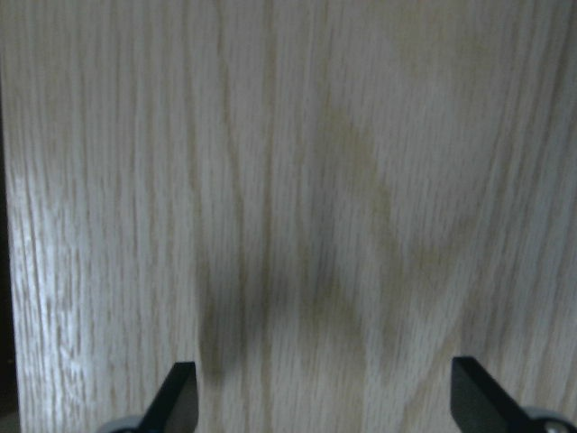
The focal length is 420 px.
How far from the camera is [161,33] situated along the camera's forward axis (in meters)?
0.152

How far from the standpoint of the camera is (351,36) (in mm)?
154

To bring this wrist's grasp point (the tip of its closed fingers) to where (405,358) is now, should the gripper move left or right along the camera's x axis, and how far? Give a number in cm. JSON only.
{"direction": "right", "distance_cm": 3.6}

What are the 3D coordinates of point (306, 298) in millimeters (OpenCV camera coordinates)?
(7, 32, 170)

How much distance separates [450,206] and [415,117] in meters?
0.037

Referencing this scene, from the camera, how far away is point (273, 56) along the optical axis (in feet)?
0.506

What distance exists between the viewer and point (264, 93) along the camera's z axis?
6.15 inches

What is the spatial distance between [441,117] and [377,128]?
2.5cm

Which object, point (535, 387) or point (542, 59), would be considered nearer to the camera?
point (542, 59)

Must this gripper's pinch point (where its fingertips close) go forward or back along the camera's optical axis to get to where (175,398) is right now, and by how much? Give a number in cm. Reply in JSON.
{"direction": "back", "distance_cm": 3.9}

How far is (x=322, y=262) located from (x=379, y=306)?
0.030 metres

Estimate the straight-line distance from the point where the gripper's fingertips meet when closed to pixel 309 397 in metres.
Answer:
0.025

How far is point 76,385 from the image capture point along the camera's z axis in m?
0.173

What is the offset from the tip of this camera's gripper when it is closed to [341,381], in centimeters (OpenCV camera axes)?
(0.9, 1.1, 1.6)

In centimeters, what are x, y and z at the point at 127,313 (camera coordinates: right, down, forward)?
(-6.5, 3.8, 16.9)

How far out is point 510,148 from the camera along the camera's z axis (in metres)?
0.162

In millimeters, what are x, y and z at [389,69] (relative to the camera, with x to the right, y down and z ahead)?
(37, -55, 156)

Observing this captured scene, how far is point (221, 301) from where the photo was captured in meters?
0.169

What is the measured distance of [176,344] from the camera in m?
0.171

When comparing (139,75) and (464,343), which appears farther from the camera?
(464,343)

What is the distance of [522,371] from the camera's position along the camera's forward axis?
17.6 centimetres

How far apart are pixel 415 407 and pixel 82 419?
14.1 cm

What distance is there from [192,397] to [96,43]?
0.424 ft

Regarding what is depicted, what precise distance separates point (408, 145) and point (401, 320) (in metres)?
0.071
